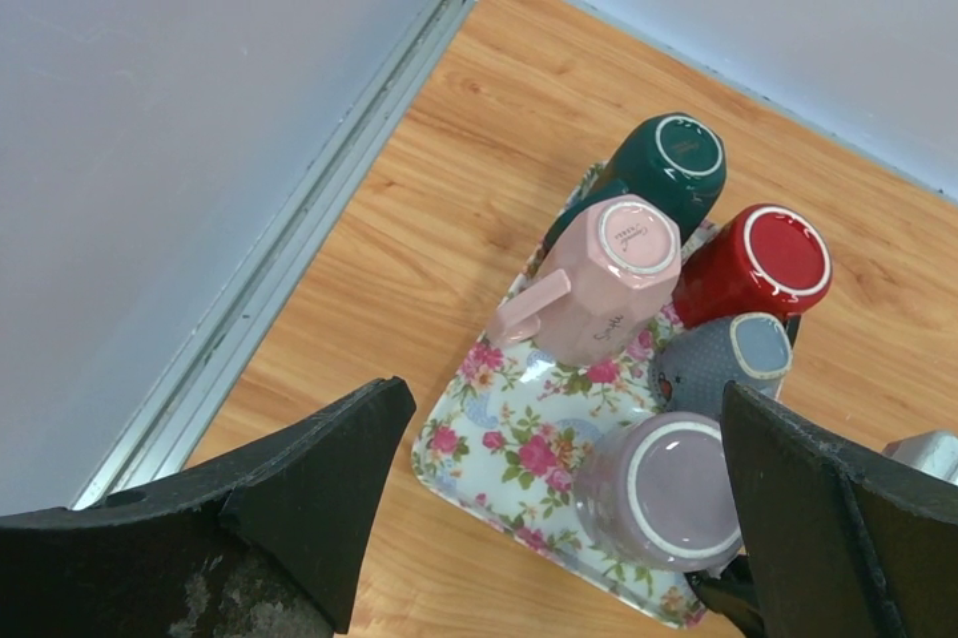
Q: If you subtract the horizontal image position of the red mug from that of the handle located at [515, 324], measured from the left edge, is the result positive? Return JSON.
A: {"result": "no"}
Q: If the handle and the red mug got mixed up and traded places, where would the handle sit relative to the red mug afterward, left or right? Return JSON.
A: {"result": "right"}
